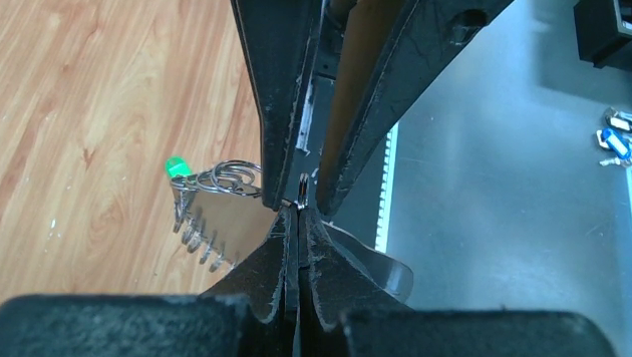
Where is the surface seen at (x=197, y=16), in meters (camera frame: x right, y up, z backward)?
(-0.148, 0.202, -0.527)

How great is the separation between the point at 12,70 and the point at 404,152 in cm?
45.3

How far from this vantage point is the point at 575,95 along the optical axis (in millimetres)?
628

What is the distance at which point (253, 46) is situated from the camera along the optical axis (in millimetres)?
96

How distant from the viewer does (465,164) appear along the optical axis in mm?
548

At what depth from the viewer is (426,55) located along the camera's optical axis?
10.0 centimetres

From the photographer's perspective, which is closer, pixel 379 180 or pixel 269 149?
pixel 269 149

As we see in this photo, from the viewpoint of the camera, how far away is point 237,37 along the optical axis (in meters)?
0.530

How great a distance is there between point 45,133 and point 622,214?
708mm

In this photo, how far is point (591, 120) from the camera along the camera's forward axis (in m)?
0.620

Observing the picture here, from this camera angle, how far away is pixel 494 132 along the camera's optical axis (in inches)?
22.59

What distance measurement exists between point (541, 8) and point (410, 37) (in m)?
0.701

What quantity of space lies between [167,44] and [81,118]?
0.431 ft

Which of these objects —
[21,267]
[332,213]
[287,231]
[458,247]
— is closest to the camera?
[287,231]

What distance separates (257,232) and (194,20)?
1.441 feet

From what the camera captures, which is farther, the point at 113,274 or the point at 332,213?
the point at 113,274

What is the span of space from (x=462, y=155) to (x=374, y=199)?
0.450 ft

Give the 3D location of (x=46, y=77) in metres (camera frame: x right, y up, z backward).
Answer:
(-0.296, 0.111, -0.459)

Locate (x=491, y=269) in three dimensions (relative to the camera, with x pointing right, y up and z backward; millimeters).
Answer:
(202, -105, -511)

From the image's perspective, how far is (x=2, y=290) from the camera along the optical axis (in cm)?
39.0

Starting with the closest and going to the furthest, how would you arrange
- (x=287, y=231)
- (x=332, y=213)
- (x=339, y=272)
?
1. (x=339, y=272)
2. (x=287, y=231)
3. (x=332, y=213)

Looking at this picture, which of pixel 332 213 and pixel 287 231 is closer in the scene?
pixel 287 231

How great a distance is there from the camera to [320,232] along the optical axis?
117 mm
